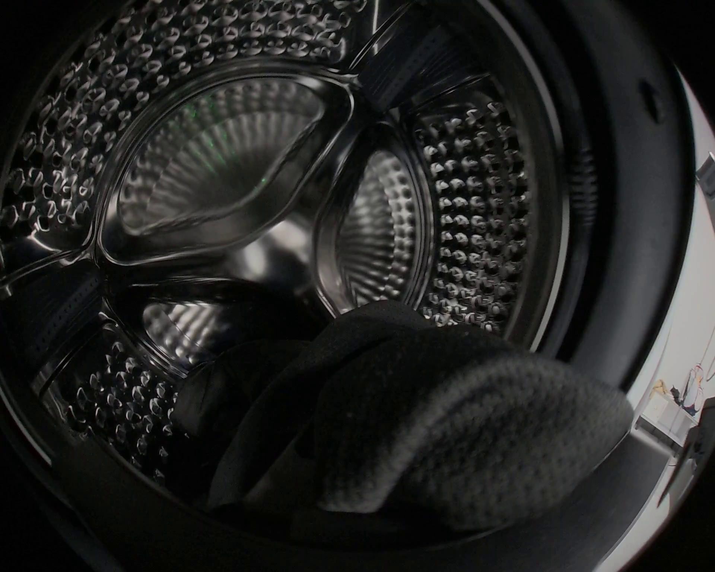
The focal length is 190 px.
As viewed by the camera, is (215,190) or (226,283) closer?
(215,190)

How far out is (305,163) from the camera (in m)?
0.187

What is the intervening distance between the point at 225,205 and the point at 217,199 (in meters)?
0.011

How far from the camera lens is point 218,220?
0.548 feet

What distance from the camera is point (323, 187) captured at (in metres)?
0.202

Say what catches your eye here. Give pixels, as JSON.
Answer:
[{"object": "perforated steel drum", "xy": [224, 163]}, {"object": "black garment", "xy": [461, 431]}]

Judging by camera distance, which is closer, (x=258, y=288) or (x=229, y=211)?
(x=229, y=211)

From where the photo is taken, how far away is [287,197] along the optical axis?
7.35 inches

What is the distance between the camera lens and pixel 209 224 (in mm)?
165

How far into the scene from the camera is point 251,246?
189 millimetres

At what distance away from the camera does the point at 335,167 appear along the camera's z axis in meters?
0.203

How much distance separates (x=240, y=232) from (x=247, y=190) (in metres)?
0.044

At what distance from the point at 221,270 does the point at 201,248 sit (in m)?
0.032

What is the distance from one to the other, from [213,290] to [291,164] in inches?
6.54

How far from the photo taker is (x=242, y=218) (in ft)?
0.576

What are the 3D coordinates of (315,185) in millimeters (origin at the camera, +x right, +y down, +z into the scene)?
(-46, -111, 198)

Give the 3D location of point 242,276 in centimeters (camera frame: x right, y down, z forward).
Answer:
(-12.7, -1.0, 19.6)
